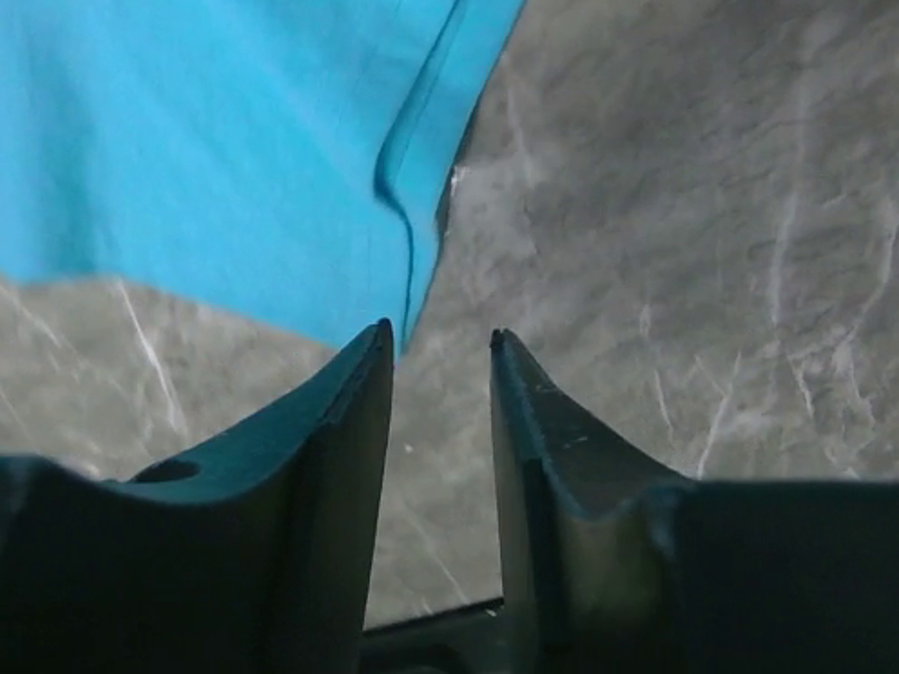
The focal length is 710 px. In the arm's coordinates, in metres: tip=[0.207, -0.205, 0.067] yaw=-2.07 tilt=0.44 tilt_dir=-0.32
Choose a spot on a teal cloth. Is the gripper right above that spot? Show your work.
Teal cloth: at (194, 46)
Spot straight below the gripper: (467, 232)
Offset right in the image ≈ -0.072 m
Offset up in the image ≈ 0.051 m
Image right, in the arm's axes = (cos(yaw), sin(yaw)) = (cos(-2.07), sin(-2.07)) = (-0.479, -0.878)
Image up, in the arm's axes = (-sin(yaw), cos(yaw)) = (0.878, -0.479)
Move = offset right * image right + offset up * image up = -0.072 * (-0.479, -0.878) + 0.051 * (0.878, -0.479) = (0.079, 0.039) m
New position = tip + move = (0.207, -0.205) + (0.079, 0.039) = (0.286, -0.166) m
Length of the move = sqrt(0.079^2 + 0.039^2) = 0.088 m
Lined up (within 0.02 m)? 0.088 >= 0.02, so no
